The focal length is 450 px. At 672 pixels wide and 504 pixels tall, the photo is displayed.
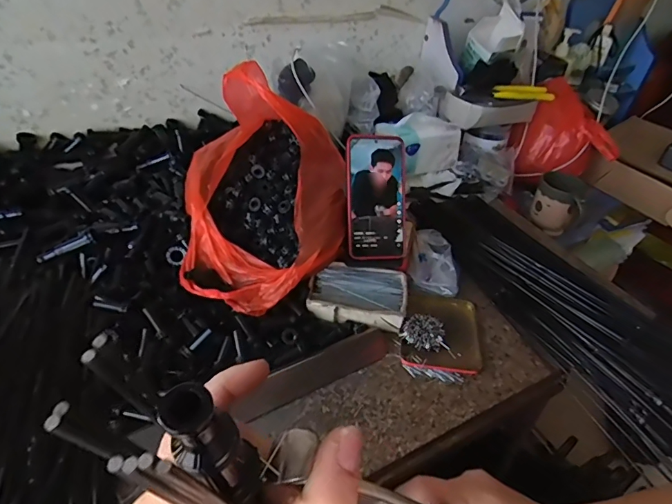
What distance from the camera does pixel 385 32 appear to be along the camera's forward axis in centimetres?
90.2

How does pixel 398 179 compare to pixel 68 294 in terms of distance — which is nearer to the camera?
pixel 68 294

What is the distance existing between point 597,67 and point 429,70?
58.3cm

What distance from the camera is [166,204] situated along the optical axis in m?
0.638

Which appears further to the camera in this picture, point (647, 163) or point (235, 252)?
point (647, 163)

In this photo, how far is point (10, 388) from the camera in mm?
429

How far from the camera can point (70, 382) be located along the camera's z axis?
44.8cm

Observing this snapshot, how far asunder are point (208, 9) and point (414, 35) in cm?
43.9

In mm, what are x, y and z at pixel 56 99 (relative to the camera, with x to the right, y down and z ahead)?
(-426, -234, 721)

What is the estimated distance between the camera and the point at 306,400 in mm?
501

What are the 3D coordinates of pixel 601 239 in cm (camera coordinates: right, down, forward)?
(66.7, -3.0, 107.5)

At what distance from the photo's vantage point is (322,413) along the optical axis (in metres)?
0.489

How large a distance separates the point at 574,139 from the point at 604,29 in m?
0.443

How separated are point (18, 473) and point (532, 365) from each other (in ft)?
1.766

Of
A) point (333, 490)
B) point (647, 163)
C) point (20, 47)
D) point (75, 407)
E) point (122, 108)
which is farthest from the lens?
point (647, 163)

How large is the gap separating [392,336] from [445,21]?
28.49 inches

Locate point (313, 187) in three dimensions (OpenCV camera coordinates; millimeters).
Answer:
(-28, -86, 599)

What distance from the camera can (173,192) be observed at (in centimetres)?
68.9

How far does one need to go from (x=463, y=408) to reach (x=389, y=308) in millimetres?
154

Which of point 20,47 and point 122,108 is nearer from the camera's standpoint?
point 20,47

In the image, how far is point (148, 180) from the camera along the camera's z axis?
2.260 ft

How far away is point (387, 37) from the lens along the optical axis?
0.897 m

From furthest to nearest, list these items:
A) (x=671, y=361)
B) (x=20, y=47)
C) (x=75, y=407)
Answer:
(x=20, y=47) > (x=671, y=361) > (x=75, y=407)
